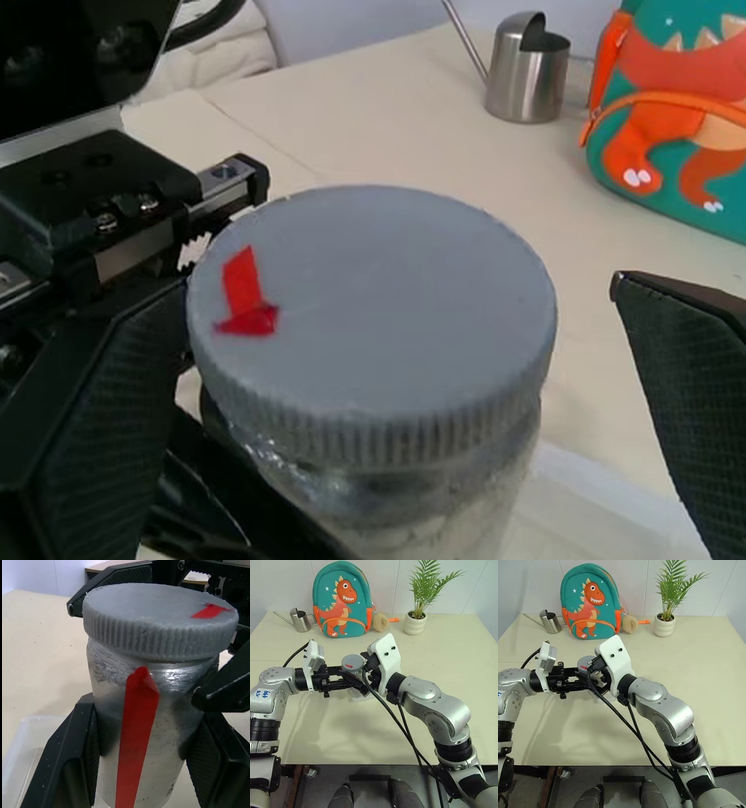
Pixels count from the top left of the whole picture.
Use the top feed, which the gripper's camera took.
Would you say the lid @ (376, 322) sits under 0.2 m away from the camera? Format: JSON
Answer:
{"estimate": true}
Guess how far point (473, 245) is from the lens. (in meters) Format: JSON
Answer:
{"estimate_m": 0.09}
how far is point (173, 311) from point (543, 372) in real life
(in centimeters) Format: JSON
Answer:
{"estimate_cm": 5}
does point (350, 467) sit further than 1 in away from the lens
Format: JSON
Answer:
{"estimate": true}
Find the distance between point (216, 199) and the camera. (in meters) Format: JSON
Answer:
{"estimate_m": 0.15}
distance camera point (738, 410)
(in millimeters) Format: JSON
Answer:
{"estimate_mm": 73}
